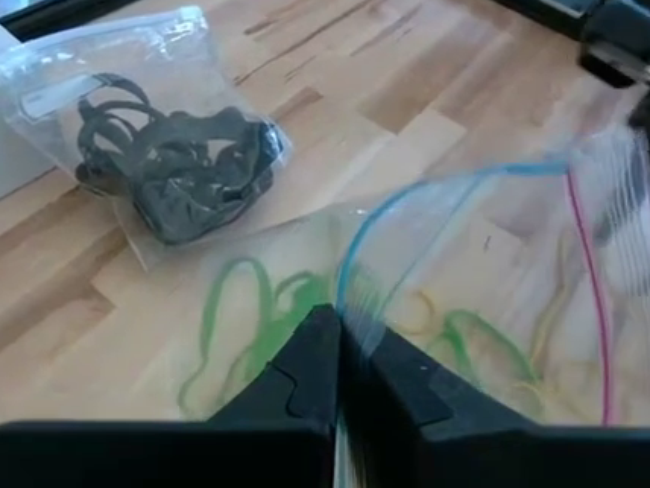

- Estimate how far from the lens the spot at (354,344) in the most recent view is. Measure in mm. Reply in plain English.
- I'd estimate 88mm.
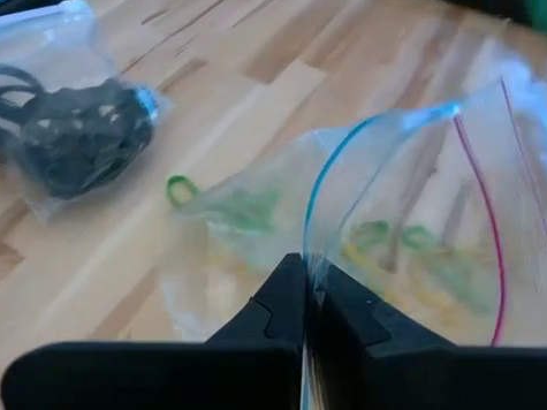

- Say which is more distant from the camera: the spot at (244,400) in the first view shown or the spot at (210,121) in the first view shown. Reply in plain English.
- The spot at (210,121) in the first view shown sits farther back.
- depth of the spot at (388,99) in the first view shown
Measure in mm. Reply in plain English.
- That's 427mm.
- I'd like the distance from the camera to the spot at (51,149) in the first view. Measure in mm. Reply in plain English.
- About 259mm from the camera.
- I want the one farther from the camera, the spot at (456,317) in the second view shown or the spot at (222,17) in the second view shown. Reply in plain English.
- The spot at (222,17) in the second view shown is the more distant one.
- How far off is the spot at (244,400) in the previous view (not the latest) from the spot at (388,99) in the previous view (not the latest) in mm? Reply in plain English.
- About 396mm, straight-line.
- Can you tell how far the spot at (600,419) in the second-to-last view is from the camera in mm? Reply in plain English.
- Roughly 296mm.
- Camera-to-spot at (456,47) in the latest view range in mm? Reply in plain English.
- About 424mm from the camera.
